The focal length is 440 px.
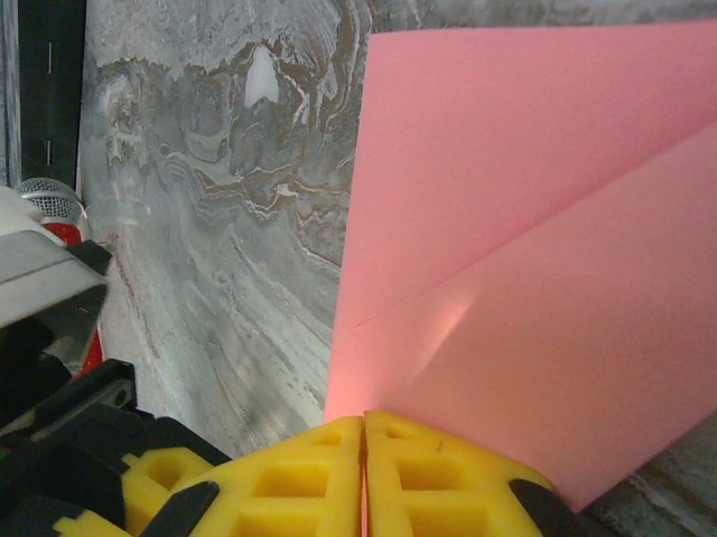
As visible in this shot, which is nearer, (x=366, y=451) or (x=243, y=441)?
(x=366, y=451)

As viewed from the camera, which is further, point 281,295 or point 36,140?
point 36,140

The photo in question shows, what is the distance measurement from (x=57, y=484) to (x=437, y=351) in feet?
0.394

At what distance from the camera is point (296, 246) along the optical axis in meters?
0.123

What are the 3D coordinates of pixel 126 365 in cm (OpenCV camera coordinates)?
(-9.0, 3.7, 16.7)

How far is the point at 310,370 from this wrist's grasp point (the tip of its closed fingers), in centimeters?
3.2

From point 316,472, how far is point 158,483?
8.6cm

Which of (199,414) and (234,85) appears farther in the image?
(199,414)

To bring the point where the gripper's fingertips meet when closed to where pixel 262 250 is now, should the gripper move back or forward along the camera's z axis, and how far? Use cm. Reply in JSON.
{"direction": "forward", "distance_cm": 4.5}

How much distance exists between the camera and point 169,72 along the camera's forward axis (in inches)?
7.65

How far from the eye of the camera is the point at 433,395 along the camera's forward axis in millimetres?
81

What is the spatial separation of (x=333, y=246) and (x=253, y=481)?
6.0 cm

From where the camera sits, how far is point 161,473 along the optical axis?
0.436ft

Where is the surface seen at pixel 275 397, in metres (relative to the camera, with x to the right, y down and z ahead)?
(-0.027, 0.041, 0.138)

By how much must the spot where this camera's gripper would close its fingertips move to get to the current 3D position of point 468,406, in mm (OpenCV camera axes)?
(18, -12, -19)

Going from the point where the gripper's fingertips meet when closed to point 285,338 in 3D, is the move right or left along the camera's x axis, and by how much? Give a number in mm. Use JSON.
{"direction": "left", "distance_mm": 23}

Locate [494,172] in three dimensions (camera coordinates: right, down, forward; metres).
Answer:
(0.021, -0.015, 0.068)

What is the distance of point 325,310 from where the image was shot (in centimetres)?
11.4

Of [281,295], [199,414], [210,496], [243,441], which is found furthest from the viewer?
[199,414]

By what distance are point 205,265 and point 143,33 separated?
137 millimetres

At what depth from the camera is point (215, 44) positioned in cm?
15.7

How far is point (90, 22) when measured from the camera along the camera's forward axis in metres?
0.320

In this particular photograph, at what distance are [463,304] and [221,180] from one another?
0.116 metres

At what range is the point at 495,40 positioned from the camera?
2.65 inches

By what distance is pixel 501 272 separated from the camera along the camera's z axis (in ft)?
0.223

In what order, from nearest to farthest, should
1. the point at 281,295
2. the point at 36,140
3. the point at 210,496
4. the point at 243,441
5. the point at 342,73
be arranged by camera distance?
the point at 210,496 < the point at 342,73 < the point at 281,295 < the point at 243,441 < the point at 36,140

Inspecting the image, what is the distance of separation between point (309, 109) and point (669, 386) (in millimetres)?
98
